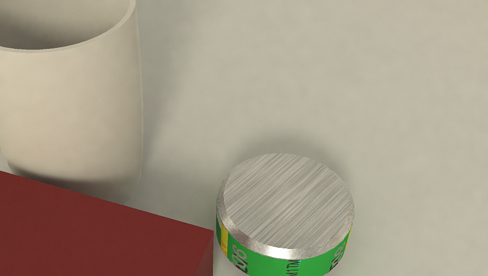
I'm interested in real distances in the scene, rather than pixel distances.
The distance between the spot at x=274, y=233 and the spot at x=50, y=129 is 14 cm.
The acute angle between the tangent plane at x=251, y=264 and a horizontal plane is 90°.
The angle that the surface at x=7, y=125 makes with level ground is 89°.
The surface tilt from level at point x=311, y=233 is 0°.
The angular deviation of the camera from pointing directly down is 47°.
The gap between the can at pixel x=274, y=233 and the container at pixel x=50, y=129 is 6 cm.
